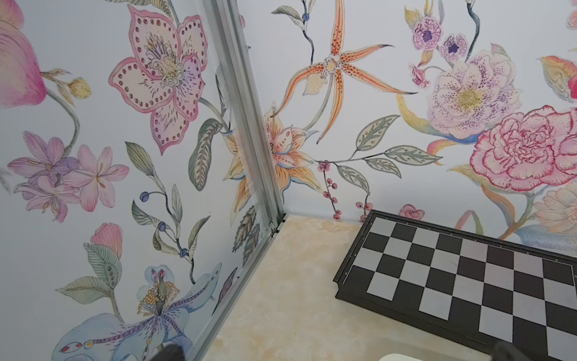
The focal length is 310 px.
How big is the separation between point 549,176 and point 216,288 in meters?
0.550

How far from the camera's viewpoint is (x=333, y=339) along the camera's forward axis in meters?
0.405

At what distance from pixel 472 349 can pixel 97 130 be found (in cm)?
48.3

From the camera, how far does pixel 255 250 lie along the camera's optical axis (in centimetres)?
64.0

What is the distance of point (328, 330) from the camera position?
1.365ft

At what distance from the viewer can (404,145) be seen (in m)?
0.477

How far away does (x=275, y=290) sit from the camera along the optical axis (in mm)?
490

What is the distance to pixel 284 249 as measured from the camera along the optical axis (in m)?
0.556

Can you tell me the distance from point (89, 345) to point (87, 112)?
22.6 centimetres

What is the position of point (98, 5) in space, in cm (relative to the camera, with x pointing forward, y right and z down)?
(34.1, -18.0, -15.9)

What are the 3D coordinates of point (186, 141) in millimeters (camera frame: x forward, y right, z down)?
(458, -135, -49)

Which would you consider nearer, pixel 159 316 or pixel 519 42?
pixel 519 42

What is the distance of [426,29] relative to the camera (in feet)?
1.254

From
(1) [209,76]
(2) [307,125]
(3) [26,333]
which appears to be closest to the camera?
(3) [26,333]

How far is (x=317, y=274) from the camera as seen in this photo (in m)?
0.496

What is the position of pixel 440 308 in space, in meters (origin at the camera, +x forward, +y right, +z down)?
(0.364, 0.192, 0.152)

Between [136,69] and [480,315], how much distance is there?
1.589 feet

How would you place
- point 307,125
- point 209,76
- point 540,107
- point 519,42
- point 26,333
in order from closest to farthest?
point 26,333 → point 519,42 → point 540,107 → point 209,76 → point 307,125

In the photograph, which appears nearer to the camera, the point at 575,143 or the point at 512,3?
the point at 512,3

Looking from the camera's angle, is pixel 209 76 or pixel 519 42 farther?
pixel 209 76

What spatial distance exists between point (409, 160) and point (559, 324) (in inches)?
11.06

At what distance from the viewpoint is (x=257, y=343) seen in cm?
42.6

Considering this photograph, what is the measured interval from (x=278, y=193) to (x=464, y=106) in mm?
376
